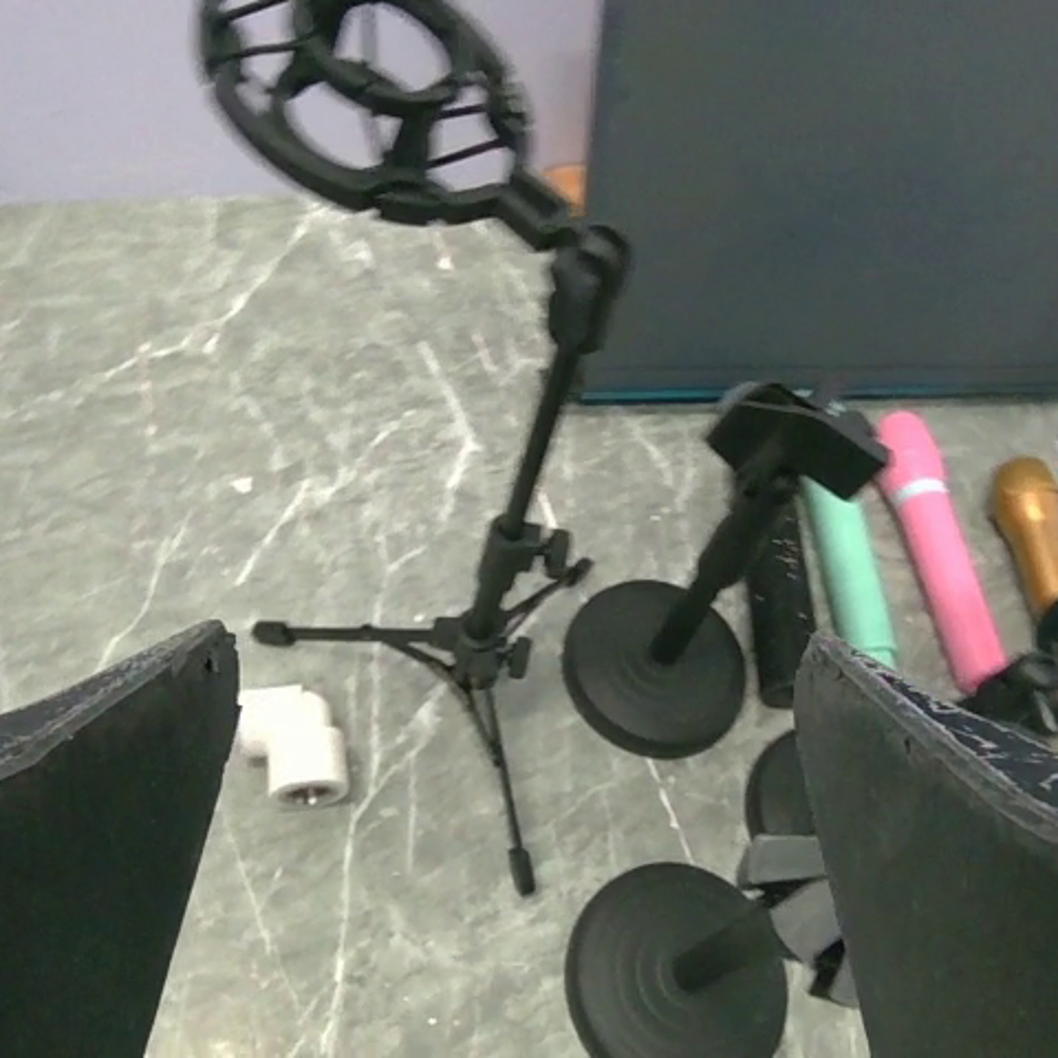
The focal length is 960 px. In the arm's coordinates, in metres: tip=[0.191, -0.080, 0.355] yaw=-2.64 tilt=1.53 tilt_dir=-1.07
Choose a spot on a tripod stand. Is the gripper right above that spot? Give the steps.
Tripod stand: pixel (470, 649)
Where the gripper would land: (357, 1027)
Offset right in the picture: about 0.028 m
Offset up in the picture: about 0.158 m
Picture right, in the arm's axes = (cos(yaw), sin(yaw)) = (cos(-2.64), sin(-2.64)) = (-0.877, -0.481)
Picture up, in the arm's axes = (-sin(yaw), cos(yaw)) = (0.481, -0.877)
Move = offset right * picture right + offset up * picture up = 0.028 * (-0.877, -0.481) + 0.158 * (0.481, -0.877) = (0.051, -0.152) m
New position = tip + move = (0.191, -0.080) + (0.051, -0.152) = (0.242, -0.232) m
Distance to move = sqrt(0.051^2 + (-0.152)^2) = 0.160 m
Lined up (within 0.02 m)? 0.160 >= 0.02, so no
